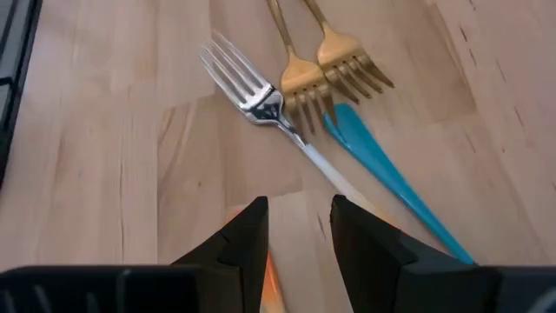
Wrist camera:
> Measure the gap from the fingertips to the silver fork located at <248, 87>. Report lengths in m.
Around 0.099 m, I'd say.
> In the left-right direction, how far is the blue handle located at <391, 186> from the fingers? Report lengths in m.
0.045 m to the right or so.
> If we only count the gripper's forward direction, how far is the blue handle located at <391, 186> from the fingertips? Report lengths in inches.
It's 1.1 in.
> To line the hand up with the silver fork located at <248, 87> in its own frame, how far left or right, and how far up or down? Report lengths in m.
Shift 0.029 m to the left and 0.035 m up.
